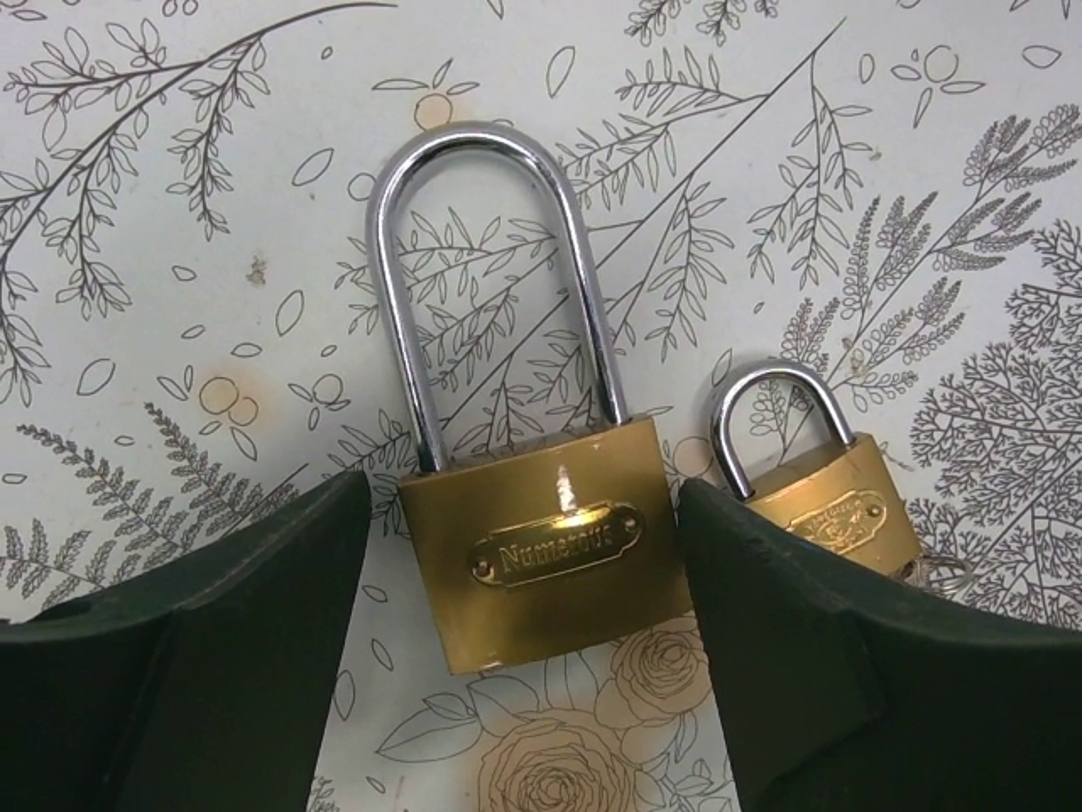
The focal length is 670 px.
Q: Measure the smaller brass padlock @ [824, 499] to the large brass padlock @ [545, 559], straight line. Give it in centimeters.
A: 6.4 cm
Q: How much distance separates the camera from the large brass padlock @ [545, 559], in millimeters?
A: 138 mm
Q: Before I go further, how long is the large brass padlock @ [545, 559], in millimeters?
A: 115 mm
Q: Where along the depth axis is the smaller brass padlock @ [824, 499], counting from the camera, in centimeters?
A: 14.7 cm
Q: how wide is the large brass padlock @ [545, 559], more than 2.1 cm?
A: yes
